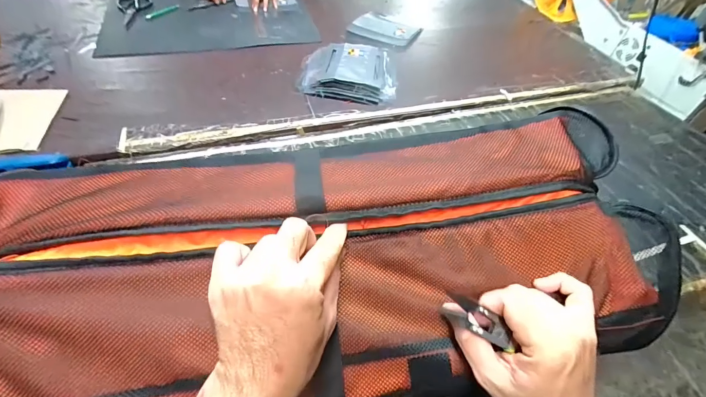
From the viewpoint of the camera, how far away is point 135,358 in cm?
28.9

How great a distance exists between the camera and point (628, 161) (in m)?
0.848

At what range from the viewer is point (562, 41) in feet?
4.312

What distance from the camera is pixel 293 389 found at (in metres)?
0.242

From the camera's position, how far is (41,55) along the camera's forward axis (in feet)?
3.176

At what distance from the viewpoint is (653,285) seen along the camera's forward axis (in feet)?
1.075

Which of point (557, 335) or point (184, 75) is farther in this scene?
point (184, 75)

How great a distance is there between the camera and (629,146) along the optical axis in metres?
0.875

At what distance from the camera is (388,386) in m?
0.309

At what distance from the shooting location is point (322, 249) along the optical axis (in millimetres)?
277

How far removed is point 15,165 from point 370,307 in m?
0.803

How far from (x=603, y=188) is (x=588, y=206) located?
58.2 cm

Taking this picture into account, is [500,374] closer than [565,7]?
Yes

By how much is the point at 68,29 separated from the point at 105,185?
3.567ft

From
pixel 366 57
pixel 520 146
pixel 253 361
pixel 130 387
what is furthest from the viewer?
pixel 366 57

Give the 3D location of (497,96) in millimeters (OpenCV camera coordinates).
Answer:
(420, -297, 1009)

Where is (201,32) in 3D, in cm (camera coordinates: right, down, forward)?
(-49.0, -53.8, 112.2)

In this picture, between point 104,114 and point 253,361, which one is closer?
point 253,361

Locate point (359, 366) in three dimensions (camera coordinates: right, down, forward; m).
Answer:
(0.005, 0.151, 0.313)

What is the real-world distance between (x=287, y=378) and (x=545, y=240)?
0.858 ft

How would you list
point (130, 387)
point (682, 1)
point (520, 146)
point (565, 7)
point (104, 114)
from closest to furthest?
point (130, 387) < point (520, 146) < point (104, 114) < point (565, 7) < point (682, 1)

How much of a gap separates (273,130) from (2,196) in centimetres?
56.8

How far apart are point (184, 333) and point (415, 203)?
0.236m
